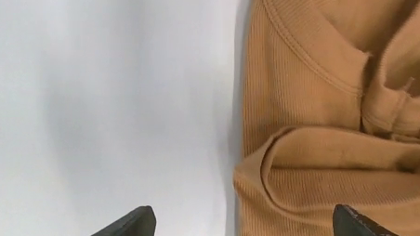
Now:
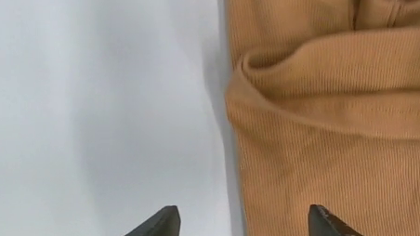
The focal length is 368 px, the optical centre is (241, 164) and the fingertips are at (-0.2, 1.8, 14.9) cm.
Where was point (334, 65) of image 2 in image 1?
[342, 145]
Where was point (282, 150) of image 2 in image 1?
[284, 221]
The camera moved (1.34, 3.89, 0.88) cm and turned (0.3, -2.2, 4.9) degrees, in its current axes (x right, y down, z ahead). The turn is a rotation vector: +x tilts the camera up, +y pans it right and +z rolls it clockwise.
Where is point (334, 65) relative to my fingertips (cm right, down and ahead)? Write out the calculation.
Same point in image 1: (342, 145)
Lens distortion: small
With the camera's turn undone = (342, 145) rotated by (-0.3, 2.2, -4.9) degrees = (355, 137)
Shift in y = 137 - 65 = 72 px
Pixels from centre = 137 - 164 = -27 px
Depth = (focal length · move down - pixels from centre · move ahead) / shift = (368 · 3.89 - (-27) · 0.88) / 72 = (1431.52 - (-23.76)) / 72 = 1455.28 / 72 = 20.2 cm
Right of the camera = (x - centre x) · depth / focal length = (334 - 241) · 20.2 / 368 = 5.1 cm
Down from the camera = (y - centre y) · depth / focal length = (65 - 164) · 20.2 / 368 = -5.4 cm
From the fingertips = (right, down, depth) - fingertips = (5.1, -5.4, 20.2) - (-0.2, 1.8, 14.9) = (5.3, -7.2, 5.3) cm
Between the fingers? no
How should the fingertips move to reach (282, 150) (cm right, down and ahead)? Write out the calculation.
Same point in image 1: (284, 221)
Lens distortion: small
With the camera's turn undone = (284, 221) rotated by (-0.3, 2.2, -4.9) degrees = (303, 219)
Shift in y = 219 - 150 = 69 px
Pixels from centre = 219 - 164 = 55 px
Depth = (focal length · move down - pixels from centre · move ahead) / shift = (368 · 3.89 - 55 · 0.88) / 69 = (1431.52 - 48.4) / 69 = 1383.12 / 69 = 20.0 cm
Right of the camera = (x - centre x) · depth / focal length = (282 - 241) · 20.0 / 368 = 2.2 cm
Down from the camera = (y - centre y) · depth / focal length = (150 - 164) · 20.0 / 368 = -0.8 cm
From the fingertips = (right, down, depth) - fingertips = (2.2, -0.8, 20.0) - (-0.2, 1.8, 14.9) = (2.4, -2.6, 5.1) cm
Between the fingers? no
